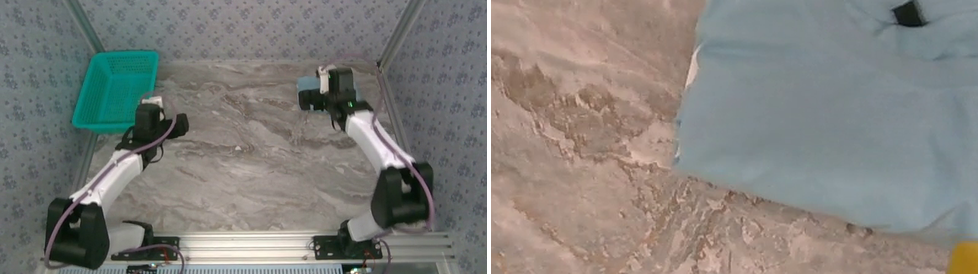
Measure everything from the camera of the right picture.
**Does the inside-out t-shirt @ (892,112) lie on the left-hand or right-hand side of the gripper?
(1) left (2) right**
2

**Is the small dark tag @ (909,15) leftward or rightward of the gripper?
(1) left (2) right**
2

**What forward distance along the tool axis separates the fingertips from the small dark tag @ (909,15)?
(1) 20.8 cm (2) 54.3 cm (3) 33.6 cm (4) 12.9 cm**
1

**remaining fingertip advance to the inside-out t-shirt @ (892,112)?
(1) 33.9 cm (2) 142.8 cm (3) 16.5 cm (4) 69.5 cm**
3

